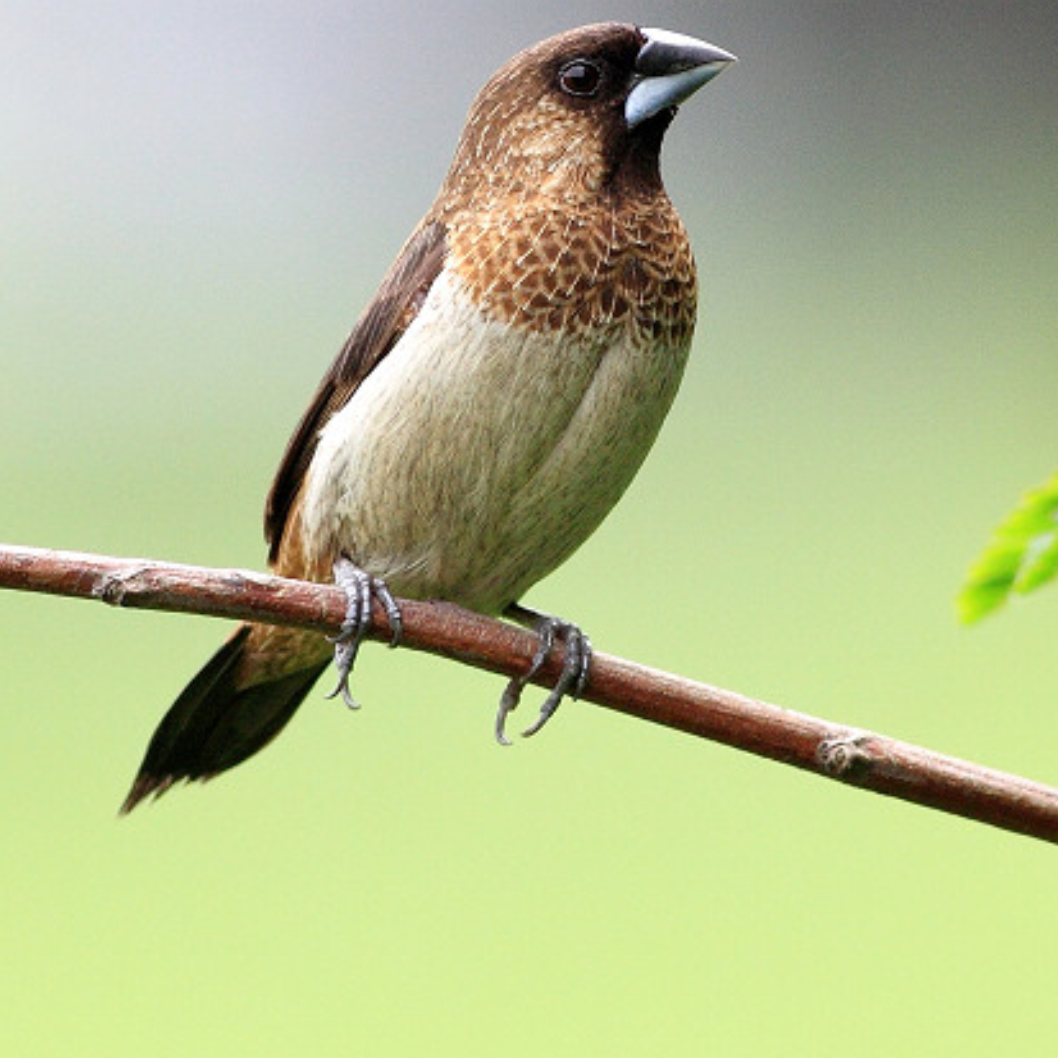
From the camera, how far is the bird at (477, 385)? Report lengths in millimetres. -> 410 millimetres
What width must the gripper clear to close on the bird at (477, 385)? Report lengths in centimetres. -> 3.6 centimetres
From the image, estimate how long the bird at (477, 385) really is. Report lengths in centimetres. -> 11.0 centimetres
